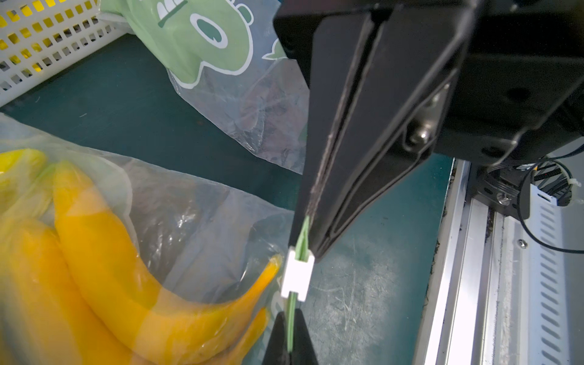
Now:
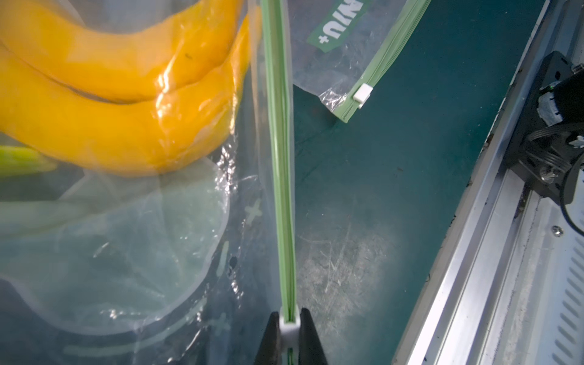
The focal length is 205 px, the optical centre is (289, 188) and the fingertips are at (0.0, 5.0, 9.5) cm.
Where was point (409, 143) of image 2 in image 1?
[388, 195]
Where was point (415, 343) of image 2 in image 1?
[425, 360]
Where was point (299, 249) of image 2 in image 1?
[319, 298]
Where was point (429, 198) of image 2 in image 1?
[413, 235]
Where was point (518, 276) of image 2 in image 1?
[499, 287]
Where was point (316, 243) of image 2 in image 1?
[331, 291]
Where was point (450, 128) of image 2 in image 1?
[418, 176]
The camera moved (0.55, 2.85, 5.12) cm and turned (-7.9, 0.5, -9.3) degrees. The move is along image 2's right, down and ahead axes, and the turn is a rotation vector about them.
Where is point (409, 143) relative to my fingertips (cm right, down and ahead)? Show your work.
Same point in image 1: (388, 195)
Lens distortion: small, but non-square pixels can throw off triangulation
Depth ≈ 17.2 cm
Right of the camera ≈ 10.1 cm
Down from the camera ≈ -3.6 cm
From the fingertips = (right, down, depth) - fingertips = (10.1, -3.6, 17.2) - (0.0, 5.0, 9.5) = (10.1, -8.6, 7.7) cm
Would closing now pinch that exact spot? no
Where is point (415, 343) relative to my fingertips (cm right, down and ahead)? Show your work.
Same point in image 1: (425, 360)
Lens distortion: small, but non-square pixels can throw off triangulation
Depth ≈ 13.5 cm
Right of the camera ≈ 8.4 cm
Down from the camera ≈ 9.6 cm
From the fingertips = (right, down, depth) - fingertips = (8.4, 9.6, 13.5) - (0.0, 5.0, 9.5) = (8.4, 4.6, 4.0) cm
Would closing now pinch that exact spot? no
